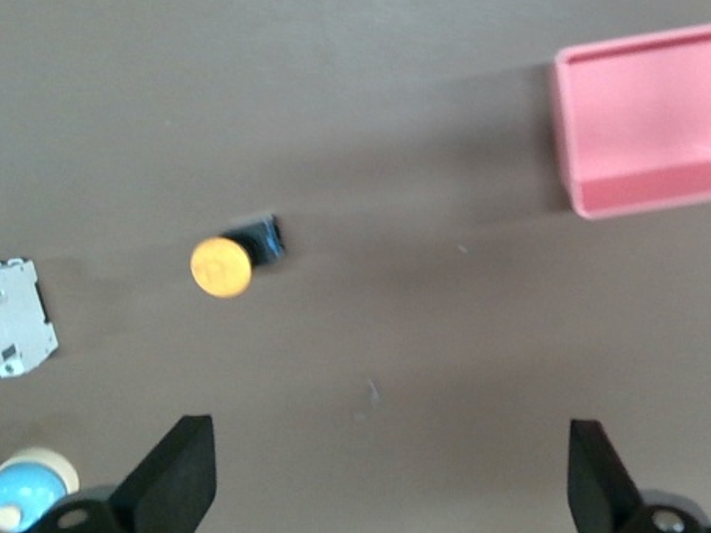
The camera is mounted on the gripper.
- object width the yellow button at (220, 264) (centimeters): 4.1
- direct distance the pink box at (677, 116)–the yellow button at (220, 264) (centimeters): 34.0
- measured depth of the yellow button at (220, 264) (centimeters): 38.6
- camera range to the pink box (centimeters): 44.7
